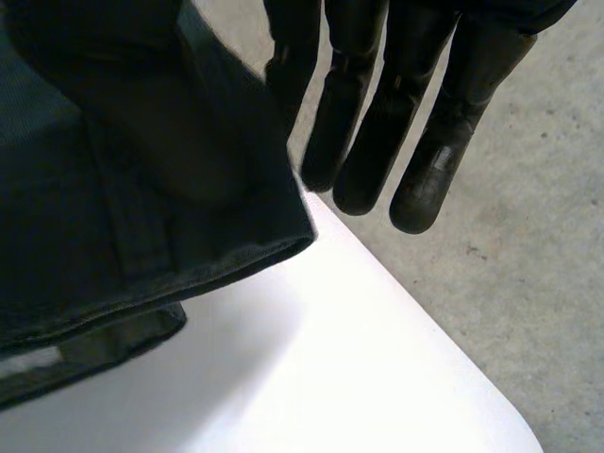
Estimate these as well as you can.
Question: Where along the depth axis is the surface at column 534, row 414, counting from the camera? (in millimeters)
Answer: In camera coordinates, the surface at column 534, row 414 has a depth of 509 mm.

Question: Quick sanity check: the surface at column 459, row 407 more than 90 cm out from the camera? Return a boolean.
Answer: false

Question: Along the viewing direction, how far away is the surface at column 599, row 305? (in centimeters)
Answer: The camera is separated from the surface at column 599, row 305 by 45.9 cm.

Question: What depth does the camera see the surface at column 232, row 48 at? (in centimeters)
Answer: Looking through the camera, the surface at column 232, row 48 is about 57.3 cm away.

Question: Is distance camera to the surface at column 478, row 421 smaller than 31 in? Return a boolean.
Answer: true

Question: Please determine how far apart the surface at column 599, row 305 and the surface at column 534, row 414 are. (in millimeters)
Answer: In the real scene, the surface at column 599, row 305 and the surface at column 534, row 414 are separated by 177 mm, point to point.

